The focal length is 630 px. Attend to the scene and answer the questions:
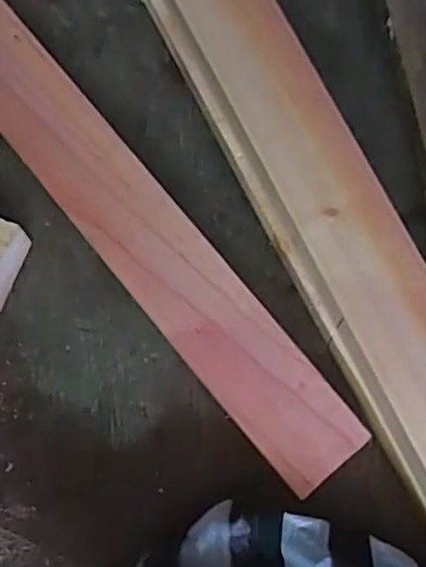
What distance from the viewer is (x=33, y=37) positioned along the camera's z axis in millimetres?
445

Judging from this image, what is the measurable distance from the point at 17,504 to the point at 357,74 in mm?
376

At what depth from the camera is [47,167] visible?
0.440 meters

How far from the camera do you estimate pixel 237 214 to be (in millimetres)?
443

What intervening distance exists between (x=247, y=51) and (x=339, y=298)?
0.155 meters

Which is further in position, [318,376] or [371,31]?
[371,31]

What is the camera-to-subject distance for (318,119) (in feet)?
1.236

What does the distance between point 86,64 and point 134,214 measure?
0.449 feet

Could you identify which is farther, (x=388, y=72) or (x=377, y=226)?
(x=388, y=72)

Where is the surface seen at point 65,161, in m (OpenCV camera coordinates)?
(-0.095, -0.076, 0.432)

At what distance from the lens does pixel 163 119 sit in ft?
1.525

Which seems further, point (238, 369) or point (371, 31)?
point (371, 31)

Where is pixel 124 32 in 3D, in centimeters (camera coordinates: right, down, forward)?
(-6.2, -17.6, 48.3)

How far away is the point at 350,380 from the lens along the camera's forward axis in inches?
15.05

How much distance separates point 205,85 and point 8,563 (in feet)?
1.061

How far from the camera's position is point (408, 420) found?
13.61 inches

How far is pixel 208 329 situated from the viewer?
1.282ft

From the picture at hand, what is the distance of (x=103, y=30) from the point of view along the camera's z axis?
486mm

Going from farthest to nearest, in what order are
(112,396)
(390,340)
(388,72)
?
1. (388,72)
2. (112,396)
3. (390,340)

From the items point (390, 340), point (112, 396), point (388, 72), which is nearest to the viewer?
point (390, 340)

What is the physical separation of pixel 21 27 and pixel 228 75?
0.152m

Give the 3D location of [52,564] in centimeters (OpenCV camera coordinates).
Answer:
(-9.8, 17.4, 37.7)

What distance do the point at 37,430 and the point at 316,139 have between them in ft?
0.818
